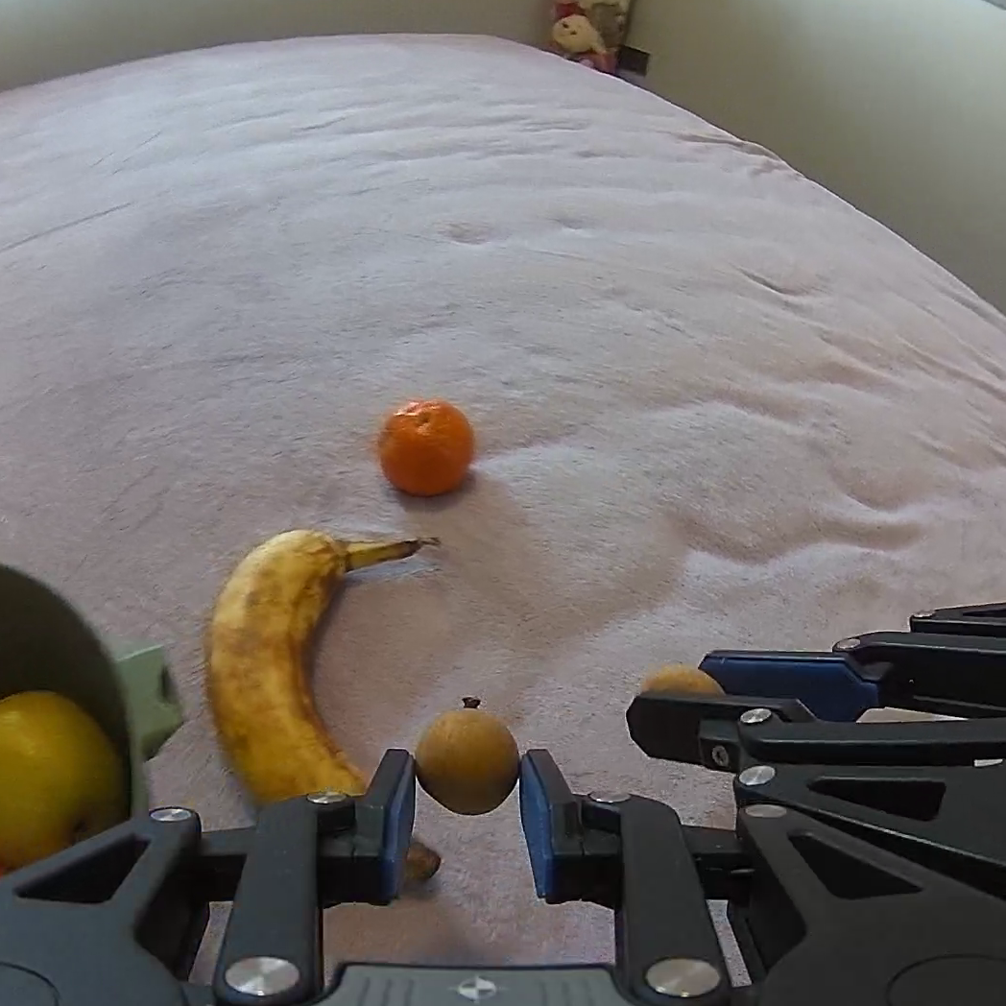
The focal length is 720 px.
**If the gripper fingers can only open to 10 cm, is the mandarin narrow enough to fit between them? Yes or no?**
yes

**Down or up in the picture: which way must the spotted banana go to end up at the mandarin?**
up

**in the frame, does the mandarin sit left or right of the spotted banana?**
right

